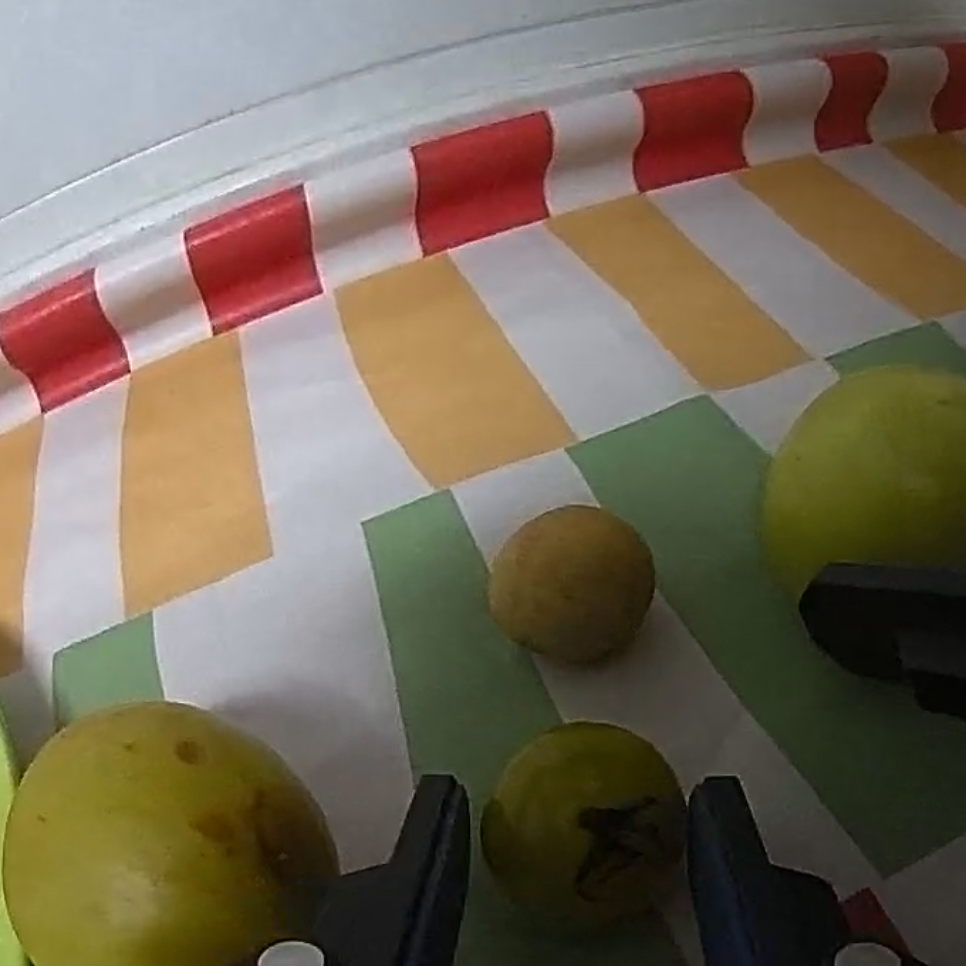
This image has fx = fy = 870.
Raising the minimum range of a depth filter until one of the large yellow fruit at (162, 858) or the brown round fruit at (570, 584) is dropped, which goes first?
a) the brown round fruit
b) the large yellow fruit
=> b
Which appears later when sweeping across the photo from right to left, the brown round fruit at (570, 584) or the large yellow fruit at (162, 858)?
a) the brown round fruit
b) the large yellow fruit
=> b
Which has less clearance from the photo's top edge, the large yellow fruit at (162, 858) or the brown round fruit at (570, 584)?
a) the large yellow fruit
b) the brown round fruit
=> b
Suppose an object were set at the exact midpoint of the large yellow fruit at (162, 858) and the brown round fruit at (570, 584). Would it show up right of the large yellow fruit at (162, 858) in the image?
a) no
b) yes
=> b
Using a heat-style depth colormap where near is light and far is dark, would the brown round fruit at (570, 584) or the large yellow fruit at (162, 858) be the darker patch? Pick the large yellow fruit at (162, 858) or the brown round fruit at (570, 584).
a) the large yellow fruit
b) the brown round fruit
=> b
